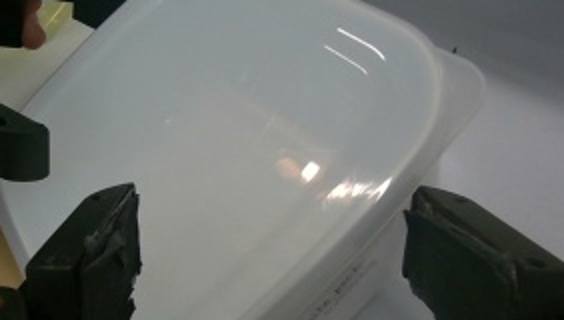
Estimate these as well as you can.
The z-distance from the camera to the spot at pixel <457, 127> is 6 inches.
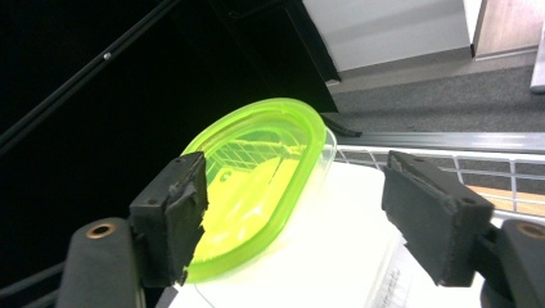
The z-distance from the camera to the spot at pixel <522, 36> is 52 inches.
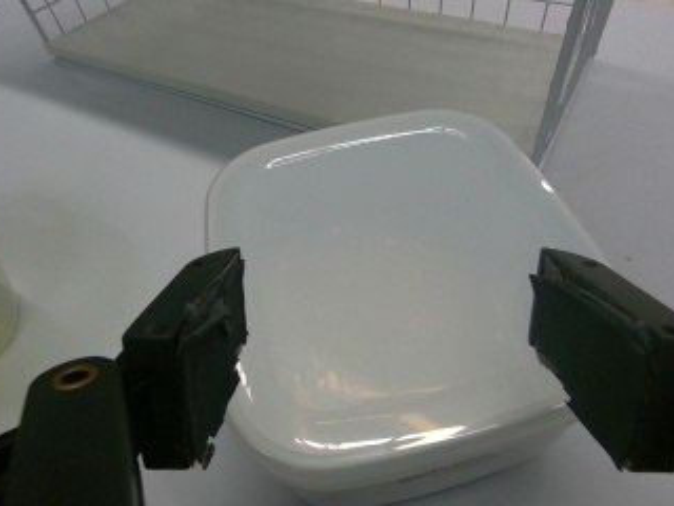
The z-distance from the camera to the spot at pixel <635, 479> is 6 inches.
